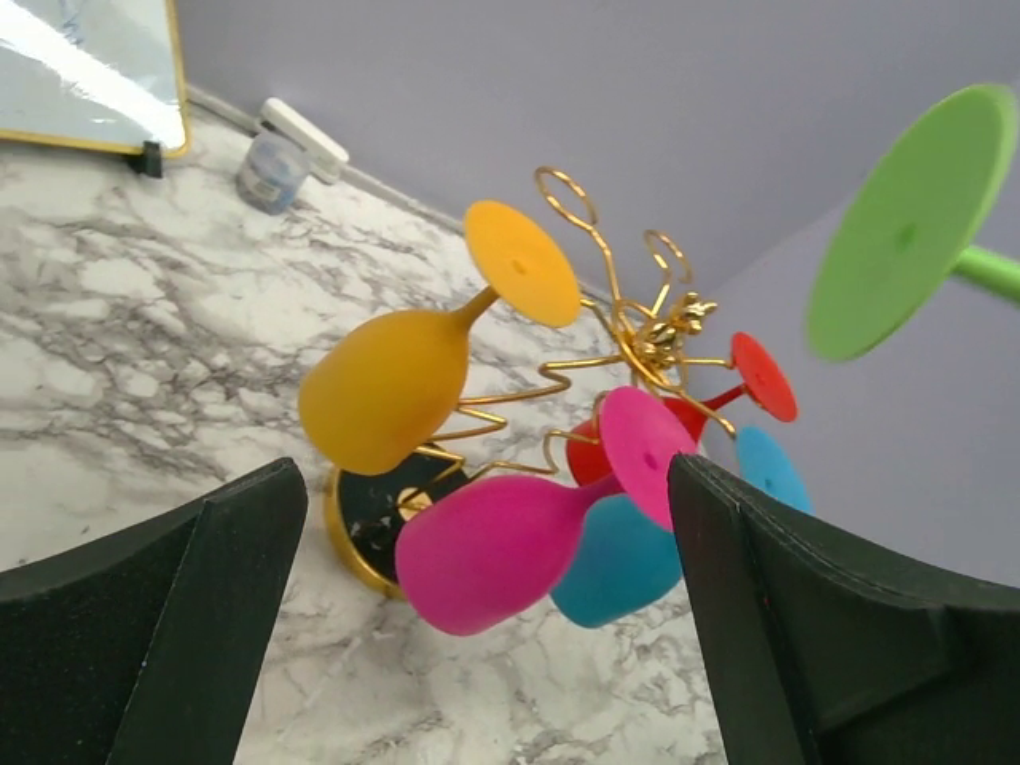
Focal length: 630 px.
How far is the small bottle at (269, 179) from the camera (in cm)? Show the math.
Real size ≈ 7.3 cm
Edge pixels: (256, 205), (289, 140)
Size in the image = √((289 − 256)² + (205 − 140)²) = 73 px
Distance = focal length × real size / size in the image = 630 × 7.3 / 73 = 63.0 cm
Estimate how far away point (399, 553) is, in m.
0.364
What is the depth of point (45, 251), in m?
0.468
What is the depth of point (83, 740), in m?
0.072
